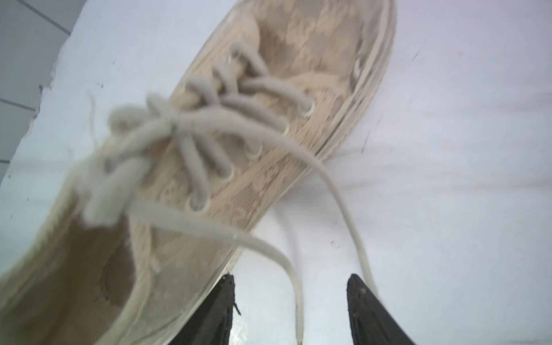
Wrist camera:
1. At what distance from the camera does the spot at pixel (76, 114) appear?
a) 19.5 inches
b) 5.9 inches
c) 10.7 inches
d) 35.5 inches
b
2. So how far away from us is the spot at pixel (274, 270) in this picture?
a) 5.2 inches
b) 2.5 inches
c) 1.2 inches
a
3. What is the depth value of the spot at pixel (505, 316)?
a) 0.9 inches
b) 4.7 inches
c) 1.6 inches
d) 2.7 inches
b
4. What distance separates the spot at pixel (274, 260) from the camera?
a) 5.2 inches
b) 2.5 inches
a
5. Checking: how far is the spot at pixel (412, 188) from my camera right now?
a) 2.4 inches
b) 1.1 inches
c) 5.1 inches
c
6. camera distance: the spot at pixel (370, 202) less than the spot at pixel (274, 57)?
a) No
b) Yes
a
